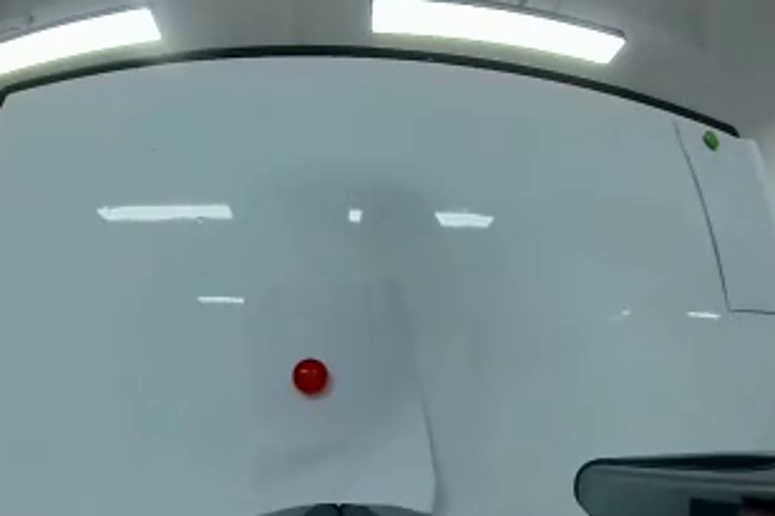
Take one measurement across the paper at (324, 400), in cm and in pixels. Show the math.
Real span ≈ 14.5 cm
Edge pixels: (253, 405), (421, 394)
Span in pixels = sqrt((421 - 253)^2 + (405 - 394)^2) = 168 px
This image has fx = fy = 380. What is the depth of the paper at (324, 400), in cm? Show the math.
Distance from the camera = focal length * real span / span in pixels = 380 * 14.5 / 168 = 32.8 cm
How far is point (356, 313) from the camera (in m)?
0.34
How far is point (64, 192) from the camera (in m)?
0.36
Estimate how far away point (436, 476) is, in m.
0.31
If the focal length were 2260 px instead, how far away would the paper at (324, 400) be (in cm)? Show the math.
Distance from the camera = focal length * real span / span in pixels = 2260 * 14.5 / 168 = 195.1 cm
